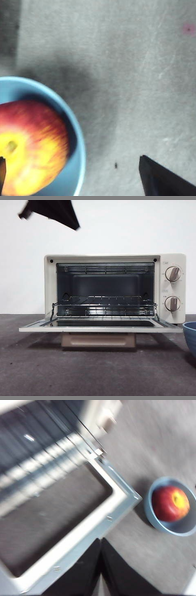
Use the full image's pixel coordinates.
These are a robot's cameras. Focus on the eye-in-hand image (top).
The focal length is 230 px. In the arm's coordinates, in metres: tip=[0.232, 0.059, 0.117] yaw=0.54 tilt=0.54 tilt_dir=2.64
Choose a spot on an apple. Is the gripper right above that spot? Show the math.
Apple: pixel (18, 147)
Where the gripper would land: (101, 148)
Offset right in the image ≈ -0.046 m
Offset up in the image ≈ 0.004 m
Image right, in the arm's axes = (cos(yaw), sin(yaw)) = (cos(0.54), sin(0.54)) = (0.858, 0.514)
Image up, in the arm's axes = (-sin(yaw), cos(yaw)) = (-0.514, 0.858)
Move = offset right × image right + offset up × image up = -0.046 × (0.858, 0.514) + 0.004 × (-0.514, 0.858) = (-0.042, -0.020) m
Goal = tip + move = (0.232, 0.059) + (-0.042, -0.020) = (0.190, 0.039) m
Distance to move = √((-0.042)² + (-0.020)²) = 0.047 m
Lined up (within 0.02 m)? 0.047 ≥ 0.02, so no
